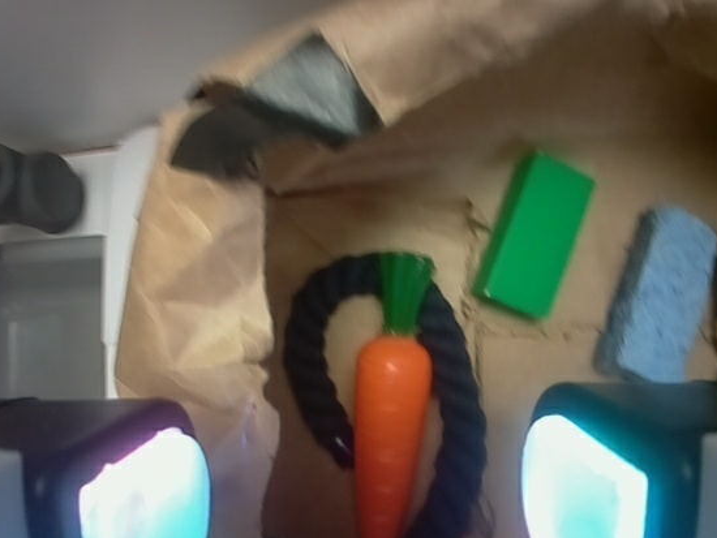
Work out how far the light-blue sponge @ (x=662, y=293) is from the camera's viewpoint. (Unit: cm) 15.8
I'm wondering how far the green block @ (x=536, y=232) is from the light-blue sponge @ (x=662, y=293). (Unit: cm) 5.1
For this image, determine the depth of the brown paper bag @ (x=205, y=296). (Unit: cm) 8.4
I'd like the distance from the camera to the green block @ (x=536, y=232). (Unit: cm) 16.8
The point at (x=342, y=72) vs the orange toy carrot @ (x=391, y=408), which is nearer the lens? point at (x=342, y=72)
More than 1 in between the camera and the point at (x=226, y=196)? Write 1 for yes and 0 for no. 1
